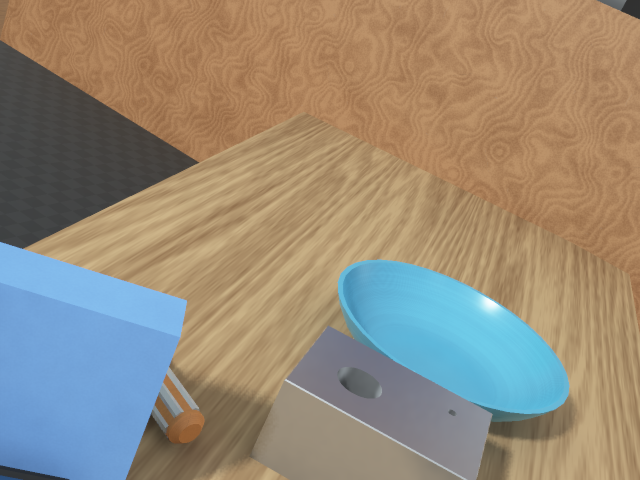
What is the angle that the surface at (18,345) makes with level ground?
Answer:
~90 degrees
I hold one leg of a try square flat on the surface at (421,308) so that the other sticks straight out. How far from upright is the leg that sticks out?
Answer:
~37 degrees
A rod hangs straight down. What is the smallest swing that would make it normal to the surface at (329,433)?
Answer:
~90 degrees
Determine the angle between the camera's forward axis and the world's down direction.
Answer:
~67 degrees
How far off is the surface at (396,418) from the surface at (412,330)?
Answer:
~166 millimeters
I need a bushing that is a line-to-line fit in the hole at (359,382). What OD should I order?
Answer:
~21 millimeters
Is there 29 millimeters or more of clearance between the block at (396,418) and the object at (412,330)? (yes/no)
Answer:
No
